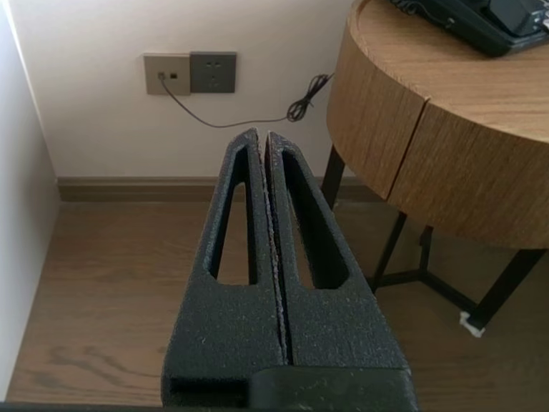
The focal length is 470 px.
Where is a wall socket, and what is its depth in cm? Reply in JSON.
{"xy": [161, 64], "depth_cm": 90.5}
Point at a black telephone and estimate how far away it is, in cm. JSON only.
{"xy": [507, 10], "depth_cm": 53.0}
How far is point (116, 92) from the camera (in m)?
0.96
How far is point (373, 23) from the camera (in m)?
0.60
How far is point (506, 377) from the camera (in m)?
0.86
